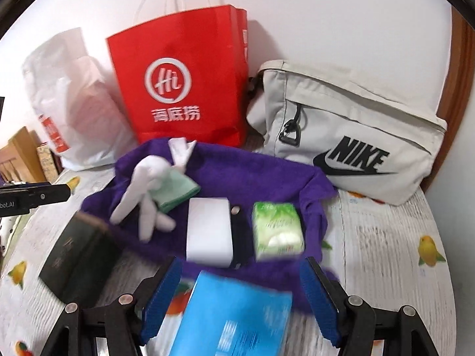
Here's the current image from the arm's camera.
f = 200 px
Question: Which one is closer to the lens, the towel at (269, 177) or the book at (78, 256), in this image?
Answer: The nearer one is the book.

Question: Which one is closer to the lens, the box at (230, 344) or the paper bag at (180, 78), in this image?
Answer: The nearer one is the box.

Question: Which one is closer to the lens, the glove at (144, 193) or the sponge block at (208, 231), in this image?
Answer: The nearer one is the sponge block.

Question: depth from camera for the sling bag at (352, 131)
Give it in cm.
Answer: About 24.1 cm.

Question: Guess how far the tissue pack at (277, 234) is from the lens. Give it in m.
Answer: Looks like 0.228 m.

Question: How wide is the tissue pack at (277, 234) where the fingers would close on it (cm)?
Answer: Probably around 5.9 cm.

